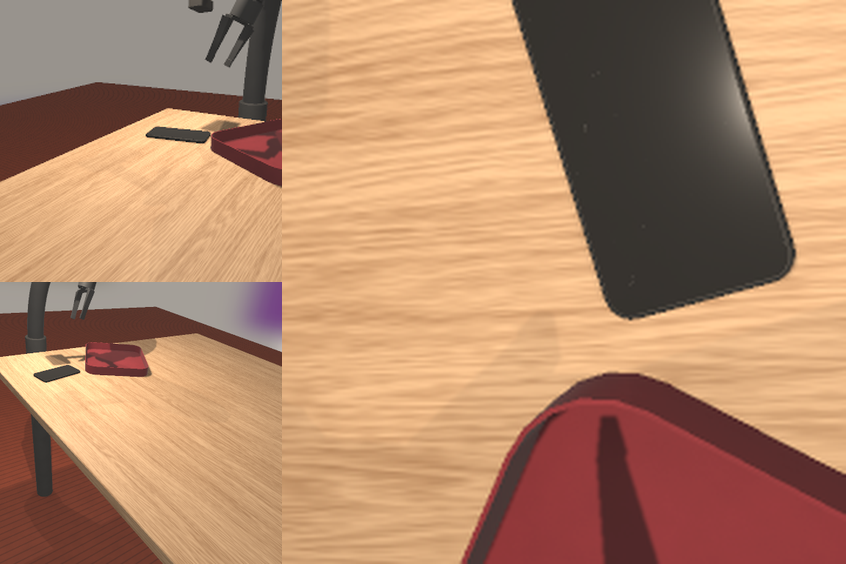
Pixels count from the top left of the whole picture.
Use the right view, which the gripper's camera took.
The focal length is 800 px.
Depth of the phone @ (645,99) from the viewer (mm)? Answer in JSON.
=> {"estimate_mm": 292}
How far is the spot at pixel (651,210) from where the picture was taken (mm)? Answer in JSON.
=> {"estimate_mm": 299}
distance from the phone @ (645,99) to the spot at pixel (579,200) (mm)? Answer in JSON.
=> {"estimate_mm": 46}
